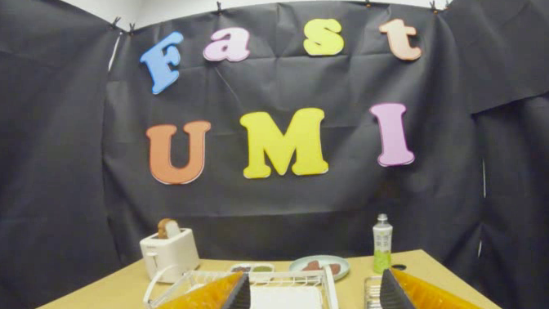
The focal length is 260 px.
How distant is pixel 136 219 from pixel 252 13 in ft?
4.24

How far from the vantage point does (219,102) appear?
1.14 metres

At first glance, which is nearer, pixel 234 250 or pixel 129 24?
pixel 234 250

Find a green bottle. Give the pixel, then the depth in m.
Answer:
[383, 244], 0.702 m

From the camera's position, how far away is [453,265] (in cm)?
88.5

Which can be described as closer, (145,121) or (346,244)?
(346,244)

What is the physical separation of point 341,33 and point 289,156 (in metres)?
0.75

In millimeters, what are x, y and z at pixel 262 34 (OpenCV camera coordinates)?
(-81, -676, 1173)

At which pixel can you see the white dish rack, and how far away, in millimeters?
(286, 302), 565 millimeters

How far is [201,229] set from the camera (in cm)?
107.2

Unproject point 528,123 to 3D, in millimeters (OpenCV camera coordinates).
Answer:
(931, -166, 628)

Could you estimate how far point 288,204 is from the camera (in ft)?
3.44

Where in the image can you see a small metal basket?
[375, 301]

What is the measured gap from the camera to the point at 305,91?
3.646ft

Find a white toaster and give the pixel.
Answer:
(170, 252)

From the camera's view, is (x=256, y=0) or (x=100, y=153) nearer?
(x=100, y=153)

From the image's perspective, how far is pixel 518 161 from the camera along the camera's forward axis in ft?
2.26

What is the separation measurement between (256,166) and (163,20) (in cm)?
116.9

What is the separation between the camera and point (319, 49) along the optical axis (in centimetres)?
113.7

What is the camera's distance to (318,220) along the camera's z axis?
1.03 metres

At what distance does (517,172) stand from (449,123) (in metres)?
0.42
